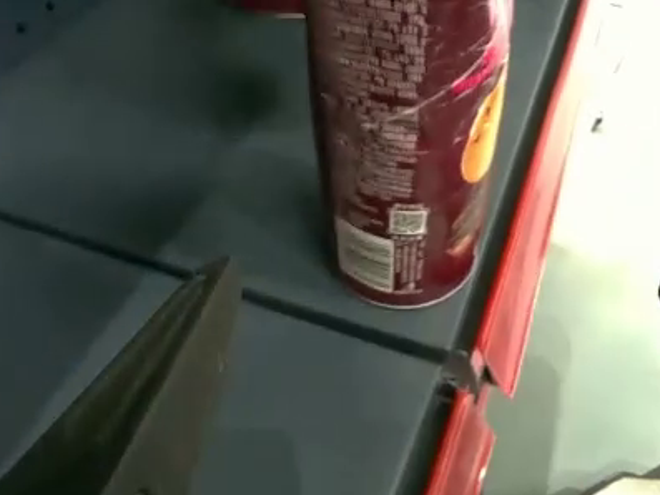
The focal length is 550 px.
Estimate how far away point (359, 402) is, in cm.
21.1
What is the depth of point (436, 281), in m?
0.226
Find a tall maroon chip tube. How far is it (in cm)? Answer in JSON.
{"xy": [408, 49], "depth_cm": 14.6}
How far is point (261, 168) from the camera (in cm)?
27.9
